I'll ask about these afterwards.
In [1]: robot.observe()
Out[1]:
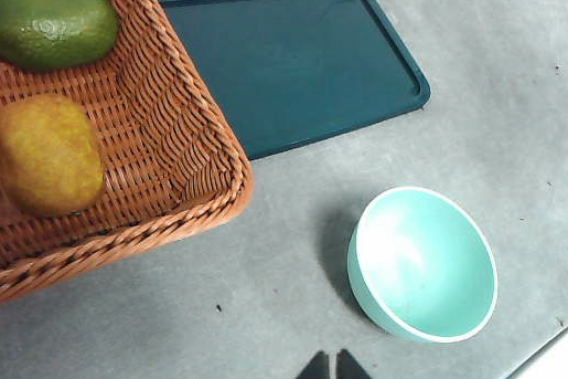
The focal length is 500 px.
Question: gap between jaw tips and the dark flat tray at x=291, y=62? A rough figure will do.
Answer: 389 mm.

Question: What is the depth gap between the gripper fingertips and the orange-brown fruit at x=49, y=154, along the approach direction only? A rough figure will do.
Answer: 173 mm.

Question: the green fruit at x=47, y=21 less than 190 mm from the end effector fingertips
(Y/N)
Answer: N.

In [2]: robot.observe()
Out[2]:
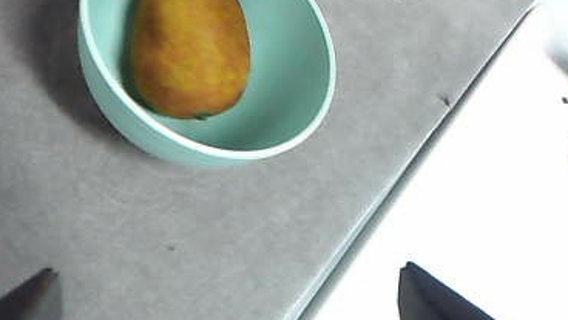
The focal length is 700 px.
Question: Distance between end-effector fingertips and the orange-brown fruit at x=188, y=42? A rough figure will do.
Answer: 209 mm.

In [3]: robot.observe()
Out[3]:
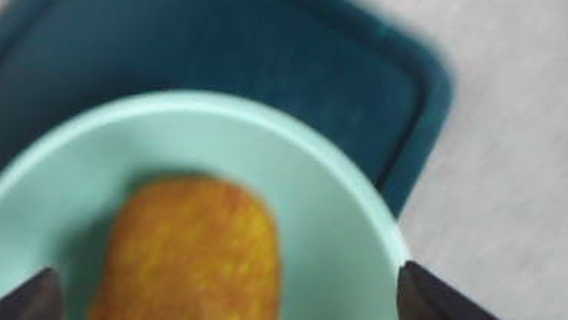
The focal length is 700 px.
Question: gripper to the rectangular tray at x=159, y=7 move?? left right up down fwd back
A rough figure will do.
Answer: Left 30 mm, up 14 mm, forward 172 mm.

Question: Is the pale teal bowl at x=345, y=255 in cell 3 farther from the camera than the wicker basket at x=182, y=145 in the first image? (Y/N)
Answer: N.

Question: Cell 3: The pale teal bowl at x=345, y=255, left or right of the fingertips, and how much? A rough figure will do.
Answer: Right 33 mm.

